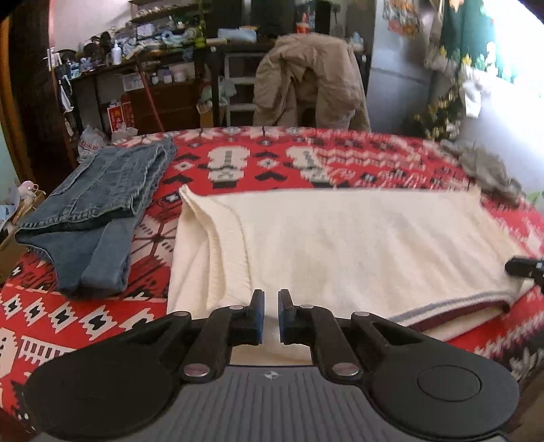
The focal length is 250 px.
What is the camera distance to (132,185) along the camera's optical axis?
0.872ft

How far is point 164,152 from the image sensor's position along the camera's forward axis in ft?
1.104

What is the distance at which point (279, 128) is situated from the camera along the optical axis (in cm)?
50.7

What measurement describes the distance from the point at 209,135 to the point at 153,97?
1356mm

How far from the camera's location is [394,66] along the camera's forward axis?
4.008ft

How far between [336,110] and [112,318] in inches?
43.81

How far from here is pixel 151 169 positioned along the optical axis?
0.997ft

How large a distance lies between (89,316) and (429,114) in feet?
5.929

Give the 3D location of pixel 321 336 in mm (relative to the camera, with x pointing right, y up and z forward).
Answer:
(17, -33, 79)

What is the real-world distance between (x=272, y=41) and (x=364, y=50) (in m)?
0.587

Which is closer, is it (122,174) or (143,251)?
(143,251)

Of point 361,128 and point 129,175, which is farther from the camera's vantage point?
point 361,128

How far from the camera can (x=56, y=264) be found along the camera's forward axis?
0.175m

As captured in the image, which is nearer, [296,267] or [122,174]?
[296,267]

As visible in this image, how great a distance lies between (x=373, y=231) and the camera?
0.238 meters

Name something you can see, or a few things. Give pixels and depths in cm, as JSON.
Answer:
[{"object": "ribbed cuff", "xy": [228, 252], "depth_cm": 20.7}, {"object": "beige jacket", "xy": [309, 78], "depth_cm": 95.7}]

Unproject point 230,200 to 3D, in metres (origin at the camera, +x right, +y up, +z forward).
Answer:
(-0.044, 0.039, 0.263)

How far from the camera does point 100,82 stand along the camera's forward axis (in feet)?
4.820
